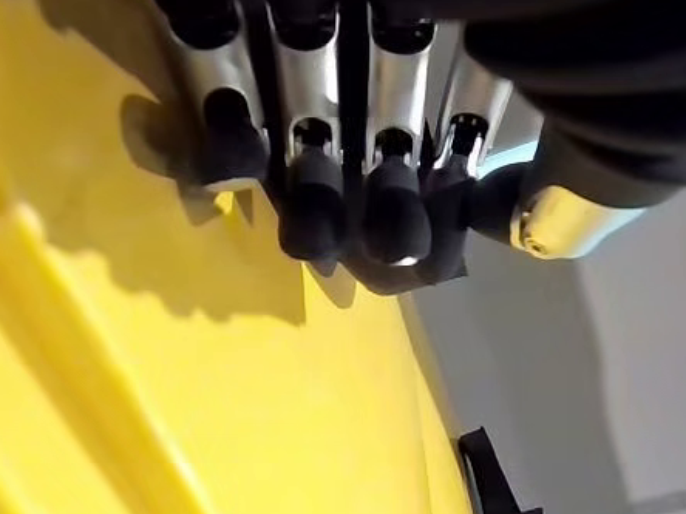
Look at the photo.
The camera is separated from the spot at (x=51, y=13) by 3.1 inches.
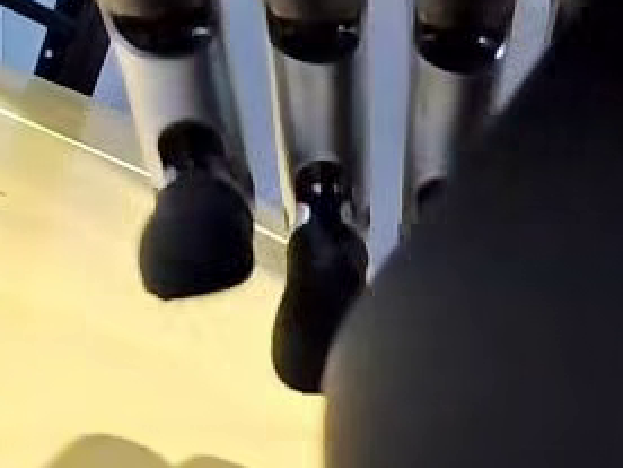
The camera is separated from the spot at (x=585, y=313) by 2.3 inches.
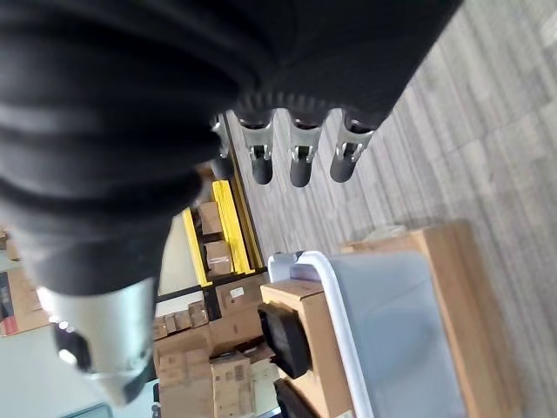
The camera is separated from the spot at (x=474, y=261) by 29.2 inches.
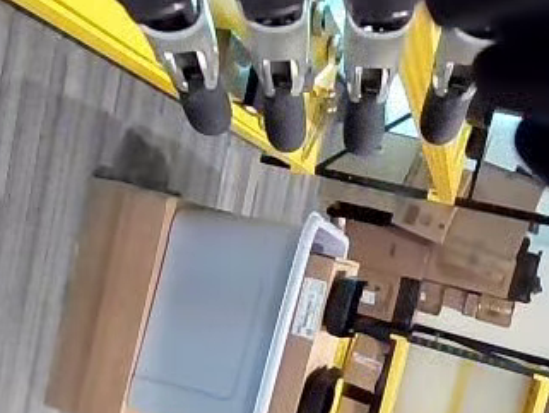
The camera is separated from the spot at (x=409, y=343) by 105.6 inches.
